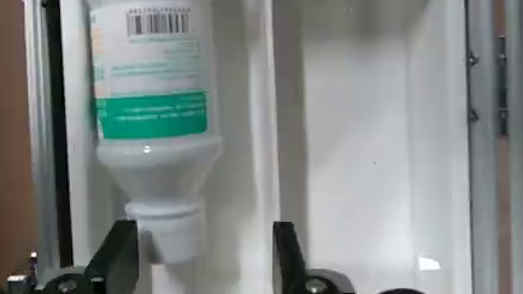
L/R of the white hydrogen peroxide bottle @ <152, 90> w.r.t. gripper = left
